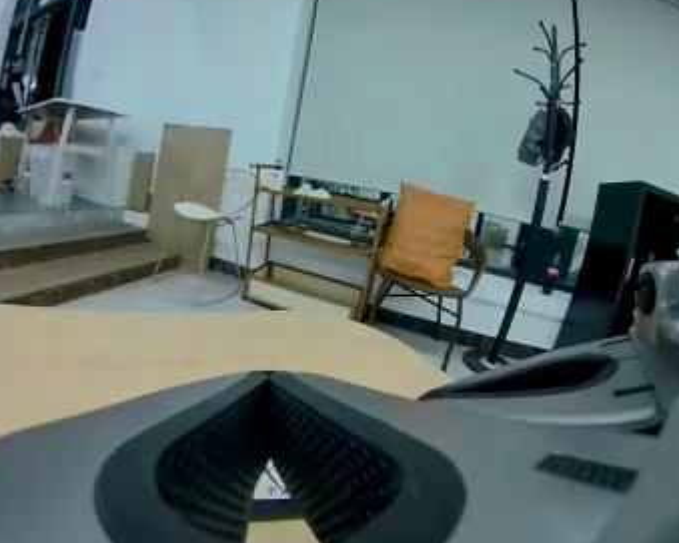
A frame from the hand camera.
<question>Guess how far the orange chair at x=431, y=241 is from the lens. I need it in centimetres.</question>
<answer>The depth is 154.7cm.</answer>
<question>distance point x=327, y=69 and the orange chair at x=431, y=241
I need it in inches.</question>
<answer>It comes to 52.1in.</answer>
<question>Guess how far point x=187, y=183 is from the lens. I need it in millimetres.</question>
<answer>Roughly 1913mm from the viewpoint.</answer>
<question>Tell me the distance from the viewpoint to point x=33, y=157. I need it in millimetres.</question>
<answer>Close to 1531mm.</answer>
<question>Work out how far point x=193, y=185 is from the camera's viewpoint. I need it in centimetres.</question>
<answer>Looks like 191.0cm.</answer>
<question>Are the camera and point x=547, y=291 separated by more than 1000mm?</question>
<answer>yes</answer>
